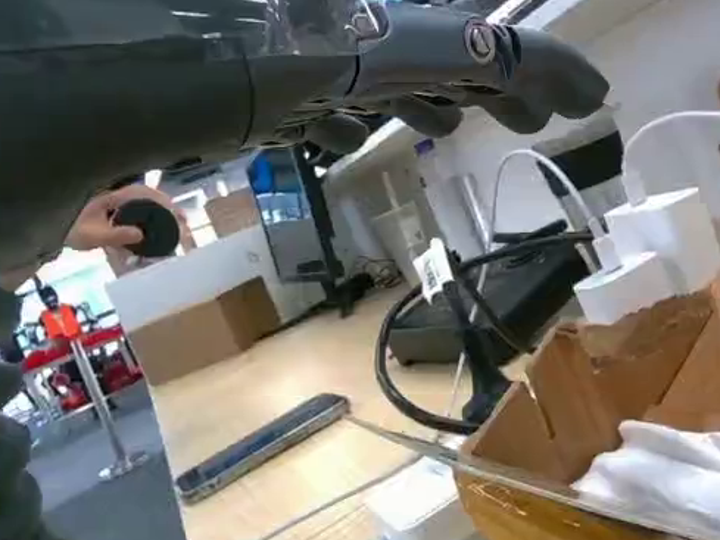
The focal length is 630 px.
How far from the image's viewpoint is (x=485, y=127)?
2.987 ft

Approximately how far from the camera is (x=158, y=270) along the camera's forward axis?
1445mm

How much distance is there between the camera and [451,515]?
245 millimetres

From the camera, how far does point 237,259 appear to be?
1.50 meters

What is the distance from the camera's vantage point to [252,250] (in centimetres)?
150.6

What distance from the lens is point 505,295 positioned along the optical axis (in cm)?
49.0

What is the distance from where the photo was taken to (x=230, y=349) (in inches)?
48.76
